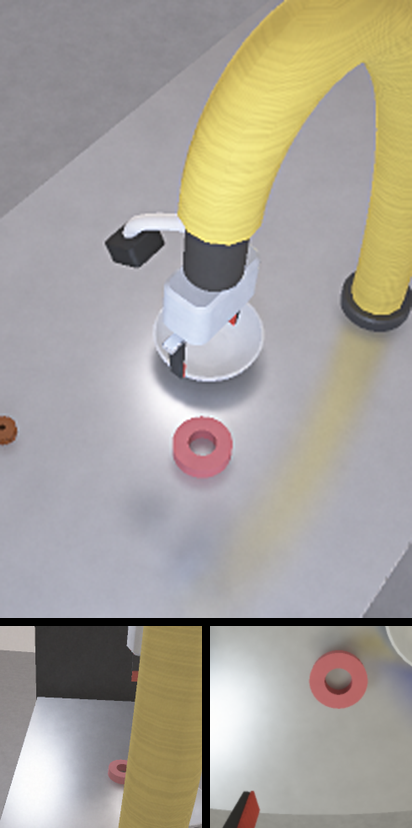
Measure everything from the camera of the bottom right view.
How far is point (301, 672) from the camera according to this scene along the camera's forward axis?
0.953 ft

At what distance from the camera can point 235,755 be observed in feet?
1.182

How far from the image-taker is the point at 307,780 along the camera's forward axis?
1.208 ft

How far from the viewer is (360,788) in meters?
0.367

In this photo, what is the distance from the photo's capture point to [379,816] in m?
1.413

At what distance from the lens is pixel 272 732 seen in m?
0.334

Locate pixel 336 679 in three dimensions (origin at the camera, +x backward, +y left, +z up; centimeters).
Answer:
(-29.1, -3.0, 5.8)

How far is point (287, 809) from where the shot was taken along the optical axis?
405 millimetres

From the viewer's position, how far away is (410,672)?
0.276 metres

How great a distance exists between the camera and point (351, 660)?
0.849ft
